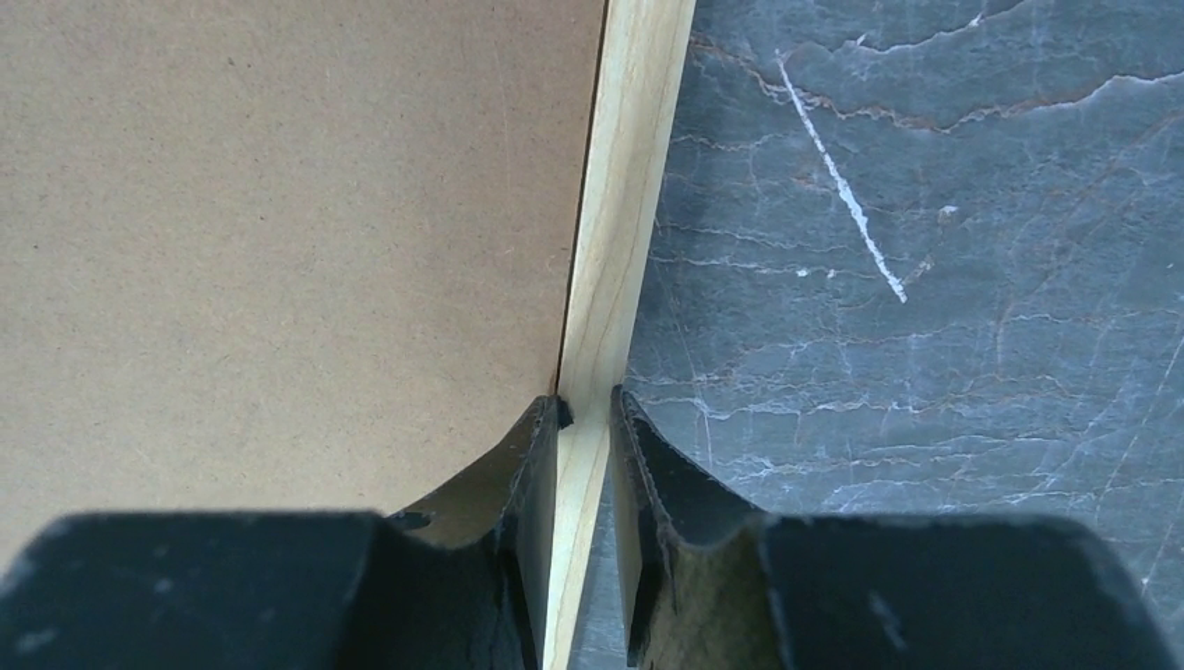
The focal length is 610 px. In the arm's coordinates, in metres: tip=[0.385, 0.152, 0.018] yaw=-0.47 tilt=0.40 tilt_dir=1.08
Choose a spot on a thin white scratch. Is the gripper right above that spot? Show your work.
Thin white scratch: at (832, 168)
Spot straight below the gripper: (582, 391)
Gap right in the image: about 0.056 m
Gap up in the image: about 0.055 m
Image right, in the arm's axes = (cos(yaw), sin(yaw)) = (cos(-0.47), sin(-0.47)) = (0.892, -0.453)
Image up, in the arm's axes = (-sin(yaw), cos(yaw)) = (0.453, 0.892)
Move = gap right * image right + gap up * image up = 0.056 * (0.892, -0.453) + 0.055 * (0.453, 0.892) = (0.075, 0.024) m
Target = tip + move = (0.385, 0.152) + (0.075, 0.024) = (0.460, 0.176) m
Length of the move = sqrt(0.075^2 + 0.024^2) = 0.079 m
Lined up (within 0.02 m)? 0.079 >= 0.02, so no
